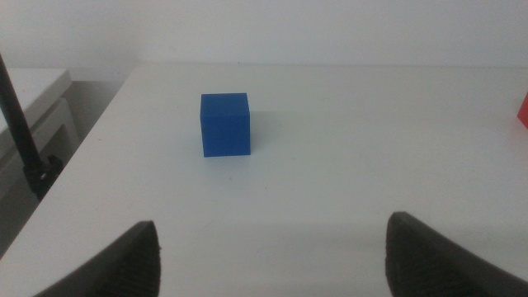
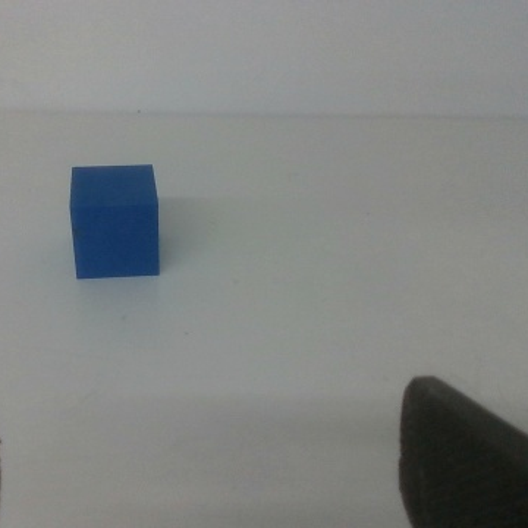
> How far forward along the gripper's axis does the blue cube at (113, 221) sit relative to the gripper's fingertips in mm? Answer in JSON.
{"result_mm": 263}
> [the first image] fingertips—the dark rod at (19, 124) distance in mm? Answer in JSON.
{"result_mm": 426}
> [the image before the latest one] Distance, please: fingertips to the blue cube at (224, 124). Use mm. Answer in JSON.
{"result_mm": 269}
